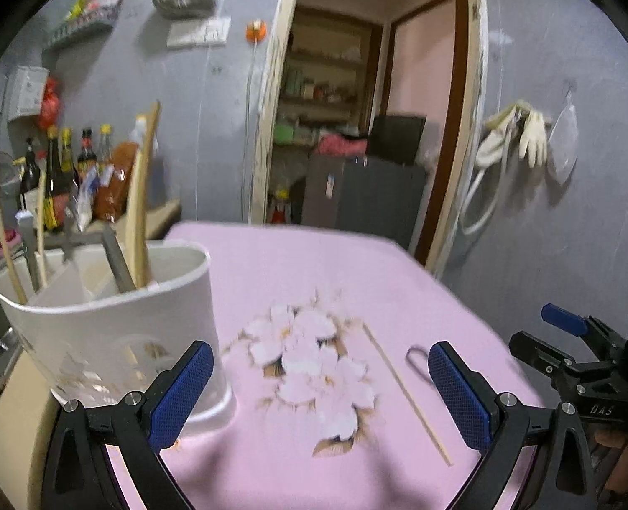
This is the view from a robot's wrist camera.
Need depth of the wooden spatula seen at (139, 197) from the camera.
13.6 cm

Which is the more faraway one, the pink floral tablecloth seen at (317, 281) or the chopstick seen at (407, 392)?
the pink floral tablecloth

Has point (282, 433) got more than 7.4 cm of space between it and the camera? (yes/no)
yes

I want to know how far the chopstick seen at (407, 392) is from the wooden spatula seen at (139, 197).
26.9 cm

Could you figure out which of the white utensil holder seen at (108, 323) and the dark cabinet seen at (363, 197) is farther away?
the dark cabinet

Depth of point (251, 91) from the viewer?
57.5 cm

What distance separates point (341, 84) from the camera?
174.6 cm

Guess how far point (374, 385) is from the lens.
21.1 cm

